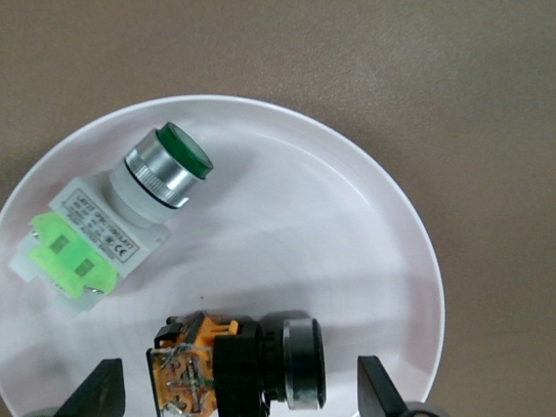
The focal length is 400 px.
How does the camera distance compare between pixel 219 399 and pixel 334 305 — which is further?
pixel 334 305

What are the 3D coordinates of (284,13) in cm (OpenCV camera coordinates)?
(0.2, -7.4, 15.2)

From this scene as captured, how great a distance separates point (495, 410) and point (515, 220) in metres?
0.093

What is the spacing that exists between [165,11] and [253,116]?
0.174 feet

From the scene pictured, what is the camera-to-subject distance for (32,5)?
14.8 cm

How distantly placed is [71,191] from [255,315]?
91mm

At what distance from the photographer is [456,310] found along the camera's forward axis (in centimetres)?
17.8

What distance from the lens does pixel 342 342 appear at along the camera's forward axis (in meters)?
0.177

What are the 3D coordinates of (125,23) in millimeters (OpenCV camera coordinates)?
(-58, -71, 151)

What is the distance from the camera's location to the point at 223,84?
6.17 inches

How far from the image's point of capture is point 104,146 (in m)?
0.147

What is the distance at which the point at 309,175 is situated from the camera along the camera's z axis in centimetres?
16.0

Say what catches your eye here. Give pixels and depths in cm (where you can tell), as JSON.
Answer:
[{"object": "orange switch", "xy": [234, 373], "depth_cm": 14.8}, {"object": "green-and-clear component", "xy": [112, 230]}, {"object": "pink plate", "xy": [346, 230], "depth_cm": 16.6}]

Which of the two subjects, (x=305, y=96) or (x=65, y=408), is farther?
(x=305, y=96)

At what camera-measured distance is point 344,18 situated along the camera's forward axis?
15.3 centimetres

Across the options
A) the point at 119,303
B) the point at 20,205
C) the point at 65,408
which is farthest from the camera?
the point at 119,303

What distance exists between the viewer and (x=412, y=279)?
165mm

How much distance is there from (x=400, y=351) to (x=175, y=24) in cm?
16.4
